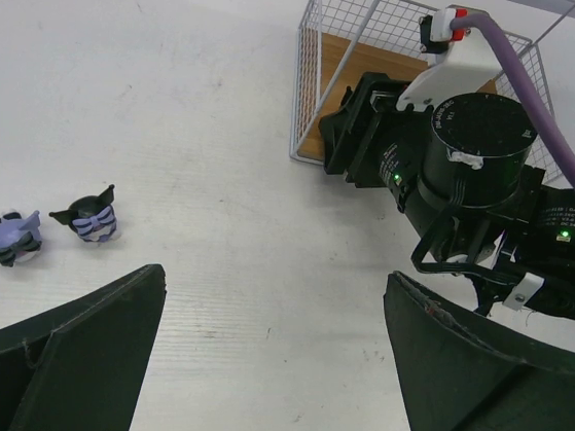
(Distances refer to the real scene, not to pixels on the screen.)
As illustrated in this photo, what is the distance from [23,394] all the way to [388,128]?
11.83 inches

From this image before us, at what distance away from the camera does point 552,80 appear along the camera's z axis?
0.644 m

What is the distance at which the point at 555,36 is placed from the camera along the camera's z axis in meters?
0.696

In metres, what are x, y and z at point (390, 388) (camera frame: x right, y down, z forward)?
(0.097, 0.163, 0.374)

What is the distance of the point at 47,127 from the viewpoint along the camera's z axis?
1.245 ft

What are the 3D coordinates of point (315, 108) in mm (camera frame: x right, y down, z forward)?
(27, -104, 399)

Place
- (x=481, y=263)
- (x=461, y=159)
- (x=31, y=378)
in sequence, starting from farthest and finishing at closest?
1. (x=481, y=263)
2. (x=461, y=159)
3. (x=31, y=378)

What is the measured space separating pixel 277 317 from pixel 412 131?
0.200 meters

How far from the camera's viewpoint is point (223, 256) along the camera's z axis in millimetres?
379

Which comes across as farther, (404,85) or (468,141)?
(404,85)

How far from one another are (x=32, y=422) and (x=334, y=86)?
0.468 meters

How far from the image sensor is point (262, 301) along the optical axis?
1.223 ft

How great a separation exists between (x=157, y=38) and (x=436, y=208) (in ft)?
1.193

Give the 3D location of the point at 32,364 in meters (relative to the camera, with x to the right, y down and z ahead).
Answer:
(-0.047, 0.028, 0.073)

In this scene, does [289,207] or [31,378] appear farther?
[289,207]

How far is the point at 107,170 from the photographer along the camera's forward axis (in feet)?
1.247

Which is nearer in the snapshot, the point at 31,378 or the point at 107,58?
the point at 31,378

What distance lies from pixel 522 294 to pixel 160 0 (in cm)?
47.8

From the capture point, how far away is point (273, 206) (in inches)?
16.32

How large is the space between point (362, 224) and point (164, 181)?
209 mm

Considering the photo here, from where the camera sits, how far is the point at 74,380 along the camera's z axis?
0.087 m

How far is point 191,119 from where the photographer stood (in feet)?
1.401

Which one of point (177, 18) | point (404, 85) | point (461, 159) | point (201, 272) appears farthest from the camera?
point (177, 18)
